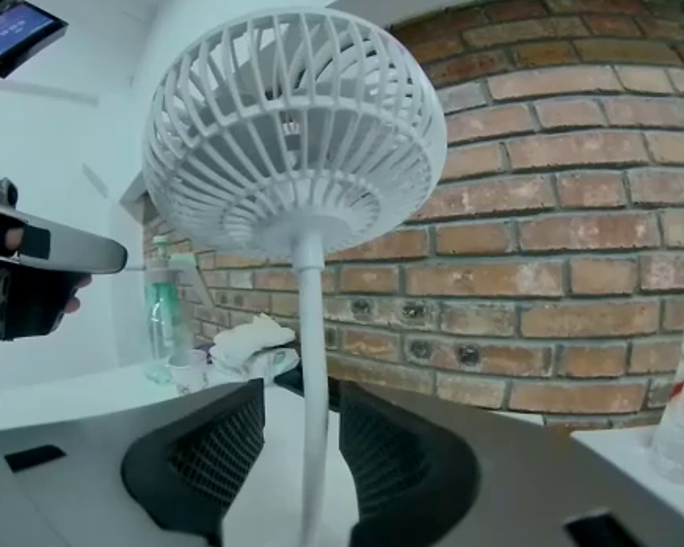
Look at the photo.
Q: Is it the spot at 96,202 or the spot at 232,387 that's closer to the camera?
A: The spot at 232,387
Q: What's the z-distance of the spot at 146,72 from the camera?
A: Approximately 30 inches
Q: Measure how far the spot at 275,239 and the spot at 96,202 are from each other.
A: Approximately 61 inches
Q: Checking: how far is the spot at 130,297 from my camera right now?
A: Approximately 39 inches
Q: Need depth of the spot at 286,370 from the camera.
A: Approximately 18 inches
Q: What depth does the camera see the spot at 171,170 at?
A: Approximately 3 inches
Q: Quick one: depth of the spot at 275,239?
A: Approximately 4 inches
